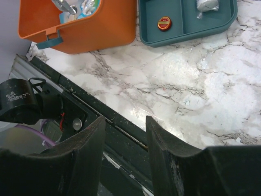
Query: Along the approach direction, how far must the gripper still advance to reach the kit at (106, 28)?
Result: 187 millimeters
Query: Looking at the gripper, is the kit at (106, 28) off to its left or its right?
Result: left
